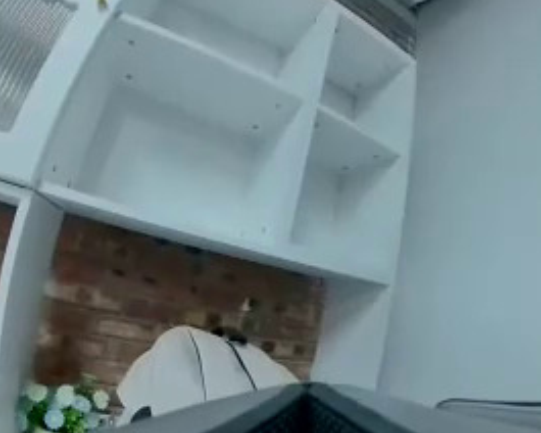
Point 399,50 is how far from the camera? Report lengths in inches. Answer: 30.7 in.
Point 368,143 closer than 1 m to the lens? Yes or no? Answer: yes
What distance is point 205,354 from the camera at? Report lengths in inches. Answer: Depth: 18.7 in.
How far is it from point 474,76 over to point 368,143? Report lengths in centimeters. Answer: That's roughly 66.3 cm.
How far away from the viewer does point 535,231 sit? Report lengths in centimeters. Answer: Maybe 62.7 cm.
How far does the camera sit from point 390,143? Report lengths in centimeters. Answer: Somewhere near 77.1 cm.
